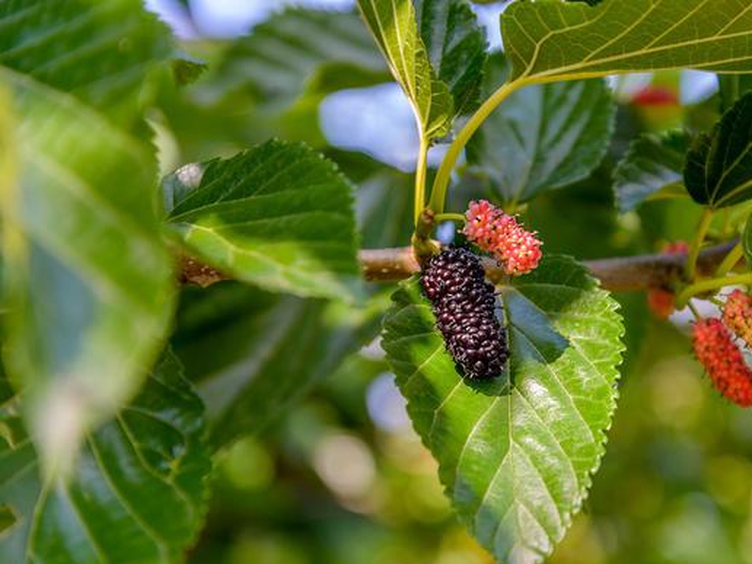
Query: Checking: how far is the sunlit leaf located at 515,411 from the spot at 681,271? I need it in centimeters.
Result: ~6.7 cm
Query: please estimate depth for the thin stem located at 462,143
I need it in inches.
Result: Approximately 11.0 in.
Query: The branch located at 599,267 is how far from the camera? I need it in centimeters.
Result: I'd estimate 31.5 cm.
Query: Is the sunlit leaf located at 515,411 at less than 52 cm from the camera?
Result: yes
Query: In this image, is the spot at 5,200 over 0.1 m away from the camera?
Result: yes
